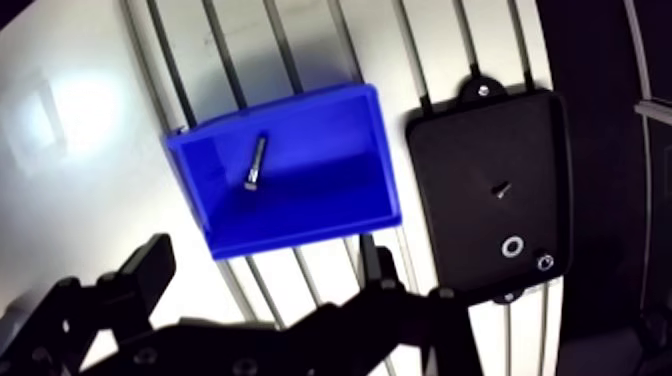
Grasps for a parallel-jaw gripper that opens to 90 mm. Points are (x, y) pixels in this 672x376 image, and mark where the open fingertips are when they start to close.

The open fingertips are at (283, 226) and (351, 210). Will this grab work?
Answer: No

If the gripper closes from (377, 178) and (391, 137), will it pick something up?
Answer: No

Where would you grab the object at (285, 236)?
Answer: [[305, 187], [327, 247]]

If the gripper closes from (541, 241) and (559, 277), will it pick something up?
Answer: Yes

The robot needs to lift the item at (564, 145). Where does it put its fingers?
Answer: [[553, 188], [576, 181]]

